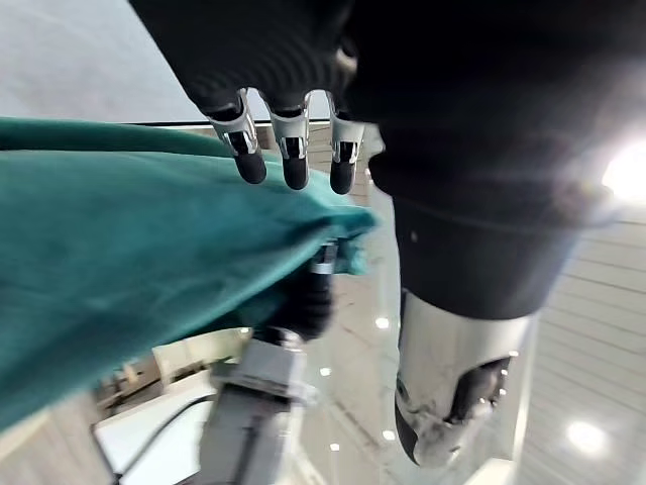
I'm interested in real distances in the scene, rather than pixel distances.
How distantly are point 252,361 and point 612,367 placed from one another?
1.957 meters

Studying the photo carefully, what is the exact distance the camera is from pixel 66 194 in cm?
11.3

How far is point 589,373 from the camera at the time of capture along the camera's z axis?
5.122 feet

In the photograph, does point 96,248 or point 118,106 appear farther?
point 118,106

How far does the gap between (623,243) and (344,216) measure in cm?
177.4

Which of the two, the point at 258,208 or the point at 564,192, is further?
the point at 258,208

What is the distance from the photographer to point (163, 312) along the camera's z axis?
11.9 centimetres

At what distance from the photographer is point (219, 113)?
88mm

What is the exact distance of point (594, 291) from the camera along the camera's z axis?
1.491m

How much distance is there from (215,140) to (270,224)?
0.228 ft

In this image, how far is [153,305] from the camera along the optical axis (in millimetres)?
117

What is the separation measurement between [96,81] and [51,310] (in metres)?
0.476

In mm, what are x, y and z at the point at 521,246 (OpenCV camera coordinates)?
(37, -1, 58)

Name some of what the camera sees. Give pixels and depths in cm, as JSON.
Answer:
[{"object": "cloth", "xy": [122, 254], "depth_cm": 11.4}]

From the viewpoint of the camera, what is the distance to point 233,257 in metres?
0.143

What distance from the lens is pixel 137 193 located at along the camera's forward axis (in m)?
0.124

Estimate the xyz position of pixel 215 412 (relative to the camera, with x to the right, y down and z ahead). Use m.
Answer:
(-0.094, 0.132, 0.251)

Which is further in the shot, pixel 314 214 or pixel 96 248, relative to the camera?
pixel 314 214
